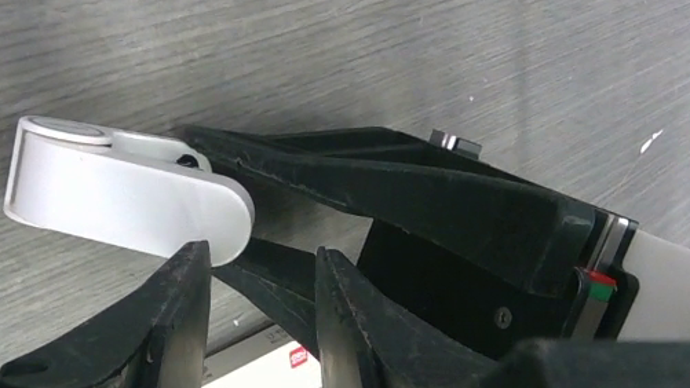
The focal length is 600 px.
The physical length of the shorter white stapler comes to roughly 2.7 in.
The real width of the shorter white stapler is roughly 1.4 in.
